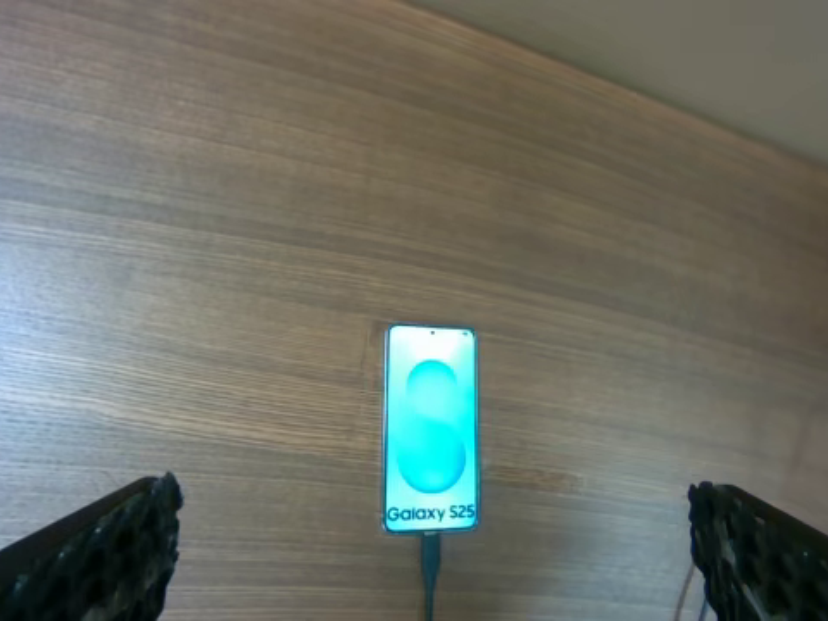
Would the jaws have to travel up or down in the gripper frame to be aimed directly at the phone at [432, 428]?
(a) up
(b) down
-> (b) down
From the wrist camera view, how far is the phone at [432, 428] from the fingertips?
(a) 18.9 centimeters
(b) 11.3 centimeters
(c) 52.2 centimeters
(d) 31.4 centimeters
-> (d) 31.4 centimeters
